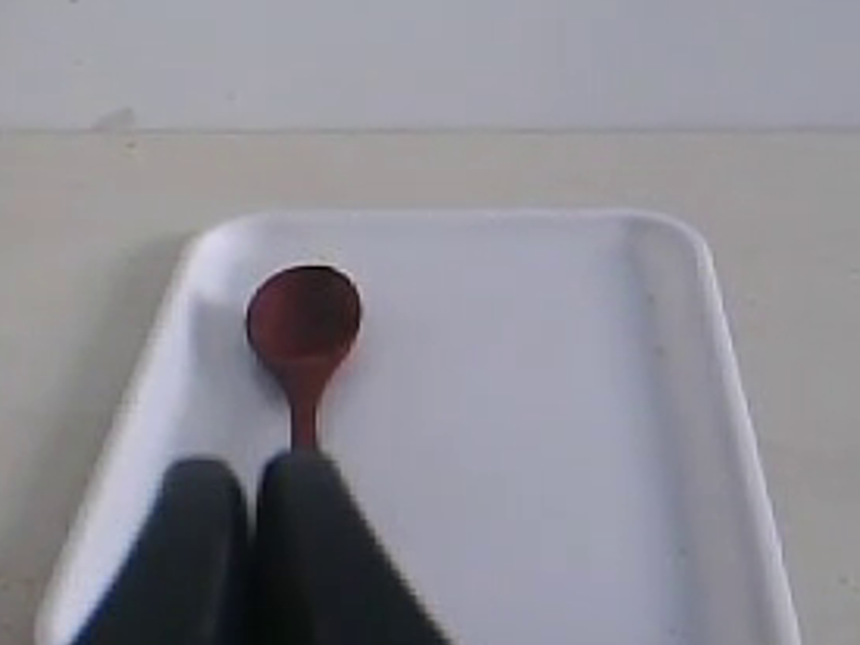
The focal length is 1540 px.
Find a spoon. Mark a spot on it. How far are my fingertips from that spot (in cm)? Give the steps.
Where the fingertips would meet: at (251, 563), depth ≈ 12.0 cm
Spoon: at (304, 314), depth ≈ 54.0 cm
Forward = object depth - fingertip depth = 54.0 - 12.0 = 42.0 cm
Right of the fingertips ≈ 1.7 cm
Down from the fingertips ≈ 2.5 cm
Total distance = √(forward² + right² + down²) = √(42.0² + 1.7² + 2.5²) = 42.1 cm
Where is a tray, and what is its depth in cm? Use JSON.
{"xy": [561, 483], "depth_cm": 46.6}
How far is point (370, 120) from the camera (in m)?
0.702
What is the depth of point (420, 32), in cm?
67.6
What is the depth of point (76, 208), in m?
0.662
